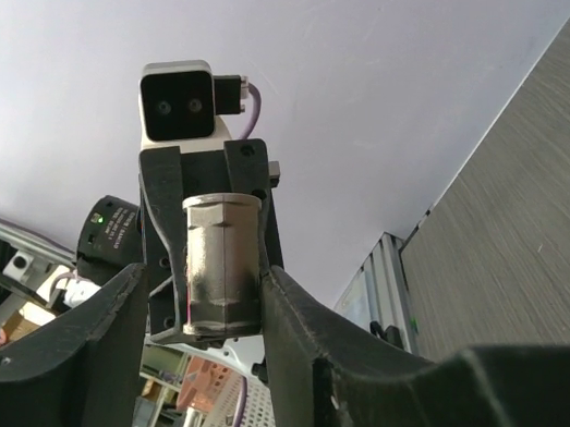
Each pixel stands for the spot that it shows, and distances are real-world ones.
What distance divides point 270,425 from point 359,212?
1.210ft

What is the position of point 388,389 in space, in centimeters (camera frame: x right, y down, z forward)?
(1.0, 1.7, 4.7)

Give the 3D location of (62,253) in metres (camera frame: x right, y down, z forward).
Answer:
(-0.422, 0.076, 0.843)

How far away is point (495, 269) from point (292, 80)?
36.7 cm

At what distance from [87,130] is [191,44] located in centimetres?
22.8

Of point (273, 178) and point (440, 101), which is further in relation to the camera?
point (440, 101)

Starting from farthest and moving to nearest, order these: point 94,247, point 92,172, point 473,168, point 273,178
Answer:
point 92,172 > point 473,168 > point 94,247 > point 273,178

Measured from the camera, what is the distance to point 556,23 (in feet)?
2.051

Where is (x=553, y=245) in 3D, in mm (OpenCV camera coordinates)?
(214, 26, 416)

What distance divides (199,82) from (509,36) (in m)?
0.520

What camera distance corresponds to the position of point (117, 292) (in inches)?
4.37

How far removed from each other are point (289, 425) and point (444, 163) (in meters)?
0.681

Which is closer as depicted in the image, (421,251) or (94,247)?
(94,247)

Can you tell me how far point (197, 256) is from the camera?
0.465 ft

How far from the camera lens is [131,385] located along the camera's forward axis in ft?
0.357

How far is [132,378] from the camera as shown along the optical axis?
0.111 metres

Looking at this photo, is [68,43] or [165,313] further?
[68,43]

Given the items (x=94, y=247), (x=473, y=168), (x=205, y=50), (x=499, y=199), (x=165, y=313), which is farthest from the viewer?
(x=205, y=50)

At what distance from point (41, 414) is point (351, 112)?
677 millimetres

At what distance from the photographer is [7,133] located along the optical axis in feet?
2.451

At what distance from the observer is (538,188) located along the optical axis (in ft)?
1.535

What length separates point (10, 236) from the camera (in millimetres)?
830

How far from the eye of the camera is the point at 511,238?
47.5 cm
